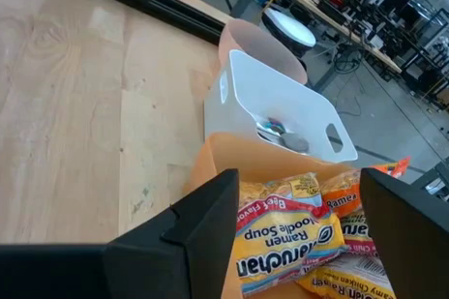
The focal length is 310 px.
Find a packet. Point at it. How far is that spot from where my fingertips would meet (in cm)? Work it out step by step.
Where the fingertips would meet: pixel (299, 178), depth ~ 10.9 cm
Packet: pixel (289, 239), depth ~ 26.5 cm
Forward = object depth - fingertip depth = 26.5 - 10.9 = 15.6 cm
Right of the fingertips ~ 0.7 cm
Down from the fingertips ~ 7.9 cm
Distance = sqrt(forward**2 + right**2 + down**2) = sqrt(15.6**2 + 0.7**2 + 7.9**2) = 17.5 cm
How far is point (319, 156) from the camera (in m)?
0.474
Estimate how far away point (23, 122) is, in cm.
25.9
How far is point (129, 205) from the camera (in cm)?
26.6
